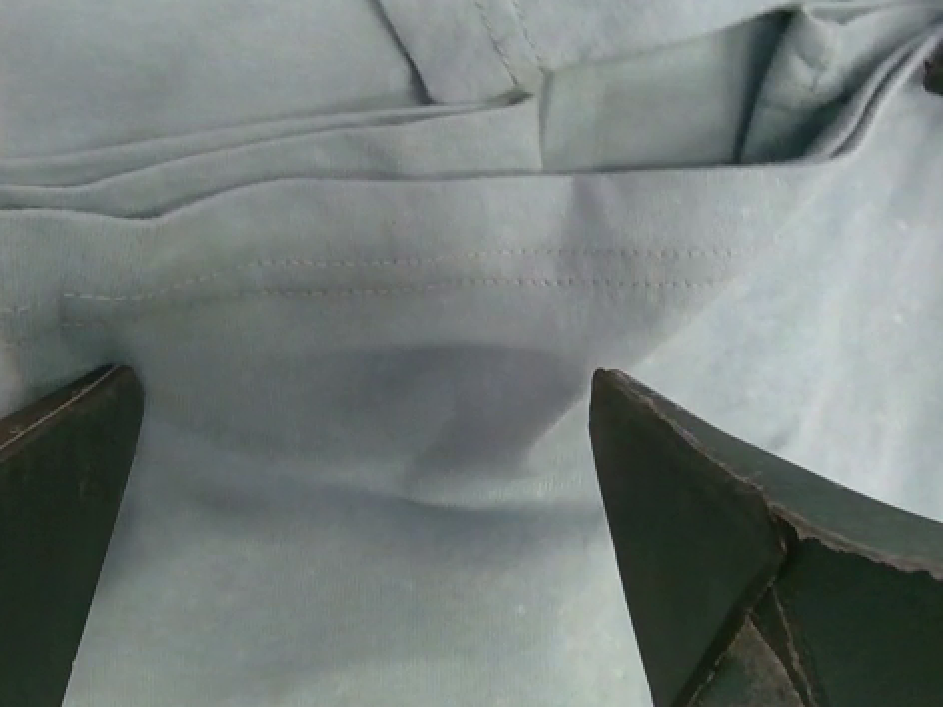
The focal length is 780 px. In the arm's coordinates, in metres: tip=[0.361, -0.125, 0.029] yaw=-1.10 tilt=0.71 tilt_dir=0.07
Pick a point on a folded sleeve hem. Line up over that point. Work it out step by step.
Folded sleeve hem: pixel (352, 260)
Where the gripper would land: (346, 368)
Gap right in the picture: about 0.001 m
Gap up in the picture: about 0.023 m
Picture right, in the arm's axes = (cos(yaw), sin(yaw)) = (cos(-1.10), sin(-1.10)) = (0.454, -0.891)
Picture up, in the arm's axes = (-sin(yaw), cos(yaw)) = (0.891, 0.454)
Move = gap right * picture right + gap up * picture up = 0.001 * (0.454, -0.891) + 0.023 * (0.891, 0.454) = (0.021, 0.010) m
New position = tip + move = (0.361, -0.125) + (0.021, 0.010) = (0.382, -0.115) m
Length of the move = sqrt(0.021^2 + 0.010^2) = 0.023 m
Already lined up (within 0.02 m)? 0.023 >= 0.02, so no
